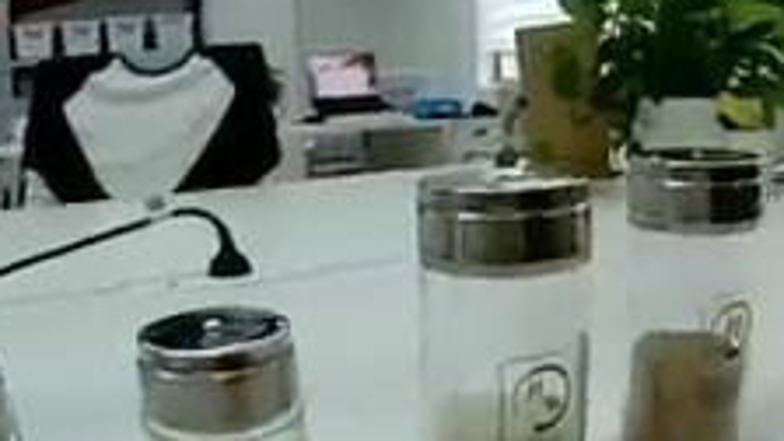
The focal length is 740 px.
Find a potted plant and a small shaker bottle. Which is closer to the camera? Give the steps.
Potted plant: at (701, 29), depth ≈ 85.4 cm
Small shaker bottle: at (498, 236), depth ≈ 20.4 cm
Compare the depths: 20.4 < 85.4
Closer to the camera: small shaker bottle
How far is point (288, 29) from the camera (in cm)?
535.6
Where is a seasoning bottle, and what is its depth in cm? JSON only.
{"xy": [691, 201], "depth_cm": 24.7}
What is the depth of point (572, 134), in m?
1.127
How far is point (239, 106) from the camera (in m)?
1.272
